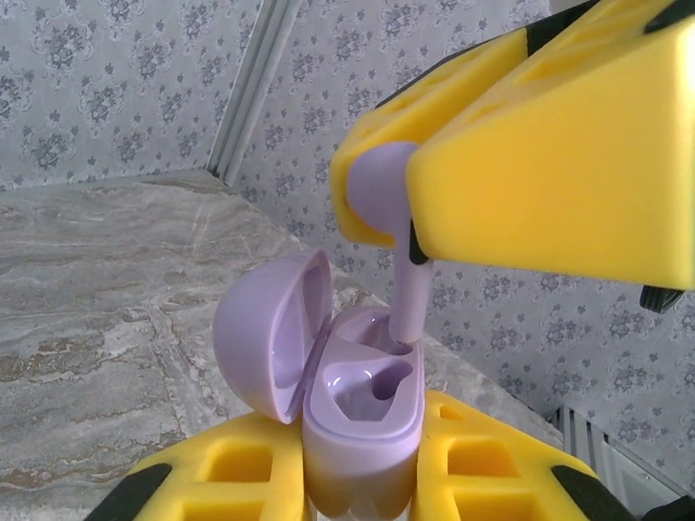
Operator: What depth does the camera see the lilac earbud at column 380, row 195 at? Report lengths in cm. Digits only.
Robot: 6.6
Operator: What distance separates the lilac charging case at column 364, row 406 from the camera? Report lengths in cm. Digits only.
Robot: 7.6
Operator: The point at column 420, row 263 is less than 3cm from camera, true?
Robot: no
